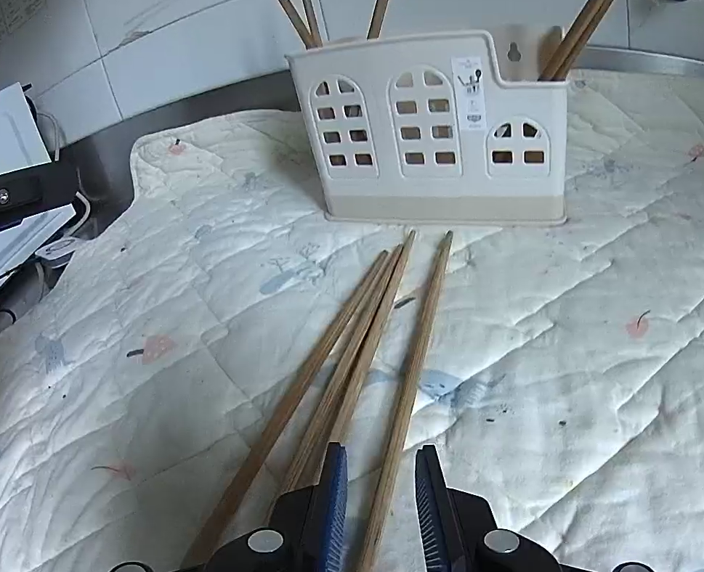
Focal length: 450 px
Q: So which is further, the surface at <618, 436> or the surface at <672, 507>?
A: surface at <618, 436>
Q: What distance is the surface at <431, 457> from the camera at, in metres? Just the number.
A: 0.110
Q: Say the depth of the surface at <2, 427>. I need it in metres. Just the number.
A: 0.244
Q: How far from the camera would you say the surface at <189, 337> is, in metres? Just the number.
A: 0.278
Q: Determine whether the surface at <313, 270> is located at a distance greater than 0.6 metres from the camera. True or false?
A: false
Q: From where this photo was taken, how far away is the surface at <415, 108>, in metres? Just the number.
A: 0.284
